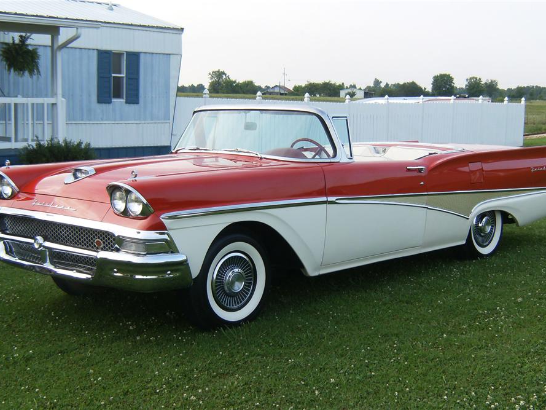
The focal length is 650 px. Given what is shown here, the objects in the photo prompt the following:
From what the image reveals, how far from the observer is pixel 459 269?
6.31 meters

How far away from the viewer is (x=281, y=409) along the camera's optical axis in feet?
11.5

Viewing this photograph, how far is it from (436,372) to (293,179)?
1.74 m

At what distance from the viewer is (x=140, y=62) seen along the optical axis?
15.5m

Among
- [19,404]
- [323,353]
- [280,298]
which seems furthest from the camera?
[280,298]

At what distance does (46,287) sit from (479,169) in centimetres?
425

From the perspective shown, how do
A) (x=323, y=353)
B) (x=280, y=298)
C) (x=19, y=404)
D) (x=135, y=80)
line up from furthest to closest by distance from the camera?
(x=135, y=80) > (x=280, y=298) > (x=323, y=353) > (x=19, y=404)

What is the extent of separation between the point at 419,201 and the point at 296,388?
8.65ft

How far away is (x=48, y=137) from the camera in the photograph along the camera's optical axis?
12.7 m

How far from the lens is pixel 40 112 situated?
13.7 meters

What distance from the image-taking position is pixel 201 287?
14.2ft

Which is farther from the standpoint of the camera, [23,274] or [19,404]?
[23,274]

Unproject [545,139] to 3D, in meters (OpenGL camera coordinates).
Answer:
(12.26, 2.93, -29.35)

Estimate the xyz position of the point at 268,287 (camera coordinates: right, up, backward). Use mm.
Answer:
(-36, -613, -4813)

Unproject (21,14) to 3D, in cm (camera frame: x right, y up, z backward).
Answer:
(-422, 319, -1091)

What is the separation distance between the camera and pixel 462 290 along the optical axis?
5585 mm

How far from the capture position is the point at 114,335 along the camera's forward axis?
4516 mm

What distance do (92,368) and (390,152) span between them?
4360 mm

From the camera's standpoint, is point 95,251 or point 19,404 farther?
point 95,251

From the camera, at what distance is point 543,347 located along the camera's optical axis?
169 inches

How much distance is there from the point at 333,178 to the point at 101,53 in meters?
11.0

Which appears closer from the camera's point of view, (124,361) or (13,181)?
(124,361)

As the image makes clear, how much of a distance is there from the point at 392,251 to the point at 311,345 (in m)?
1.67
